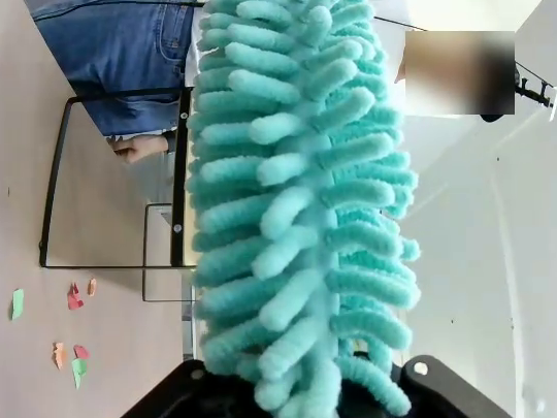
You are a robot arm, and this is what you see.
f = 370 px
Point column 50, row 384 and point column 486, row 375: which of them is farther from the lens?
point column 486, row 375
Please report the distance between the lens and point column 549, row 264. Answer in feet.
5.6
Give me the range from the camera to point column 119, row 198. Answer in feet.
2.0
